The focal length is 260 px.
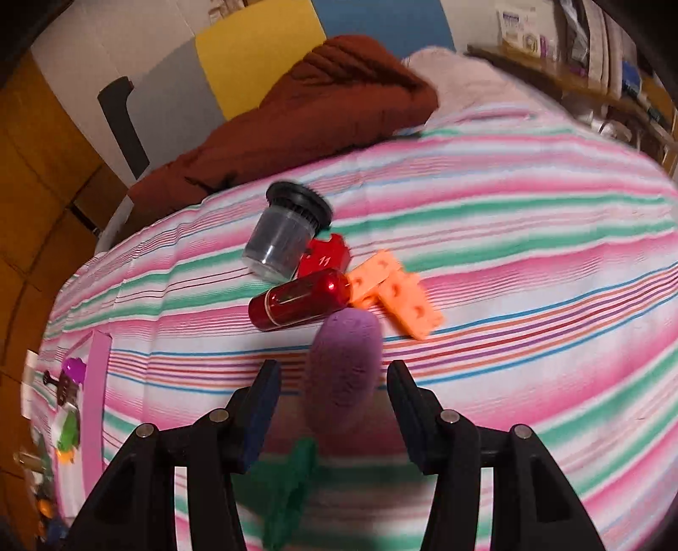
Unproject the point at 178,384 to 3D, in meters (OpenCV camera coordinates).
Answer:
(-0.127, 0.072, 0.178)

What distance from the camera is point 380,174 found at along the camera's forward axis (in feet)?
0.756

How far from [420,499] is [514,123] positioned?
0.409m

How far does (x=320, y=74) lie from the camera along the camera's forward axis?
12.20 inches

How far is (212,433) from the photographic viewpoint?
6.3 centimetres

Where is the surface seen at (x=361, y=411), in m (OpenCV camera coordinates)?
(0.015, 0.060, 0.126)

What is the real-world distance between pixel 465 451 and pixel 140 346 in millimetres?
295

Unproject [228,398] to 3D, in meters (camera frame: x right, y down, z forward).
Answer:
(-0.073, 0.071, 0.161)

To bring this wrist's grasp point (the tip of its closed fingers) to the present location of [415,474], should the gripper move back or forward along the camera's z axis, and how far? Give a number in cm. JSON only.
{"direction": "back", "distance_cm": 1.9}

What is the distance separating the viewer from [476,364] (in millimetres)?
131

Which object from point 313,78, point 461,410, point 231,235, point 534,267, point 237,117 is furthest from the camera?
point 237,117

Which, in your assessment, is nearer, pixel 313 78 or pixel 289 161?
pixel 289 161

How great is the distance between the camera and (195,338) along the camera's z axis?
0.643 ft

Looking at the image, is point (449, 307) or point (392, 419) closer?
point (392, 419)

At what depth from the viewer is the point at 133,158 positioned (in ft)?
2.464

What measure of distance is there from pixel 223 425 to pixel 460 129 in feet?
1.156

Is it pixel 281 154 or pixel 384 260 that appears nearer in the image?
pixel 384 260

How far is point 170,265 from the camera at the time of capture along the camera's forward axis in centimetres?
27.1

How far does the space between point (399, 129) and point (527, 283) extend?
20.4 cm

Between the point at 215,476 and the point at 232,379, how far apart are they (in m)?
0.127

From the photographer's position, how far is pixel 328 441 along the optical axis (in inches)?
5.23

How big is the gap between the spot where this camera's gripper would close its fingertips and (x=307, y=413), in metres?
0.032

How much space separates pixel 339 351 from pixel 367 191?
15.6 cm

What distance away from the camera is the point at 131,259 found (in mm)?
319

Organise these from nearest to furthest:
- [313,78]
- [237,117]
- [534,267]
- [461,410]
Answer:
[461,410] → [534,267] → [313,78] → [237,117]

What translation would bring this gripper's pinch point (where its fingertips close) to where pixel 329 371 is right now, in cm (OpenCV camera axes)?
(-0.3, 0.3, 0.1)

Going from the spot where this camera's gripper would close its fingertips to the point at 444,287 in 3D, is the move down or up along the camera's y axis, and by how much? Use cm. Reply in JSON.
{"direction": "up", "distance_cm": 4.2}
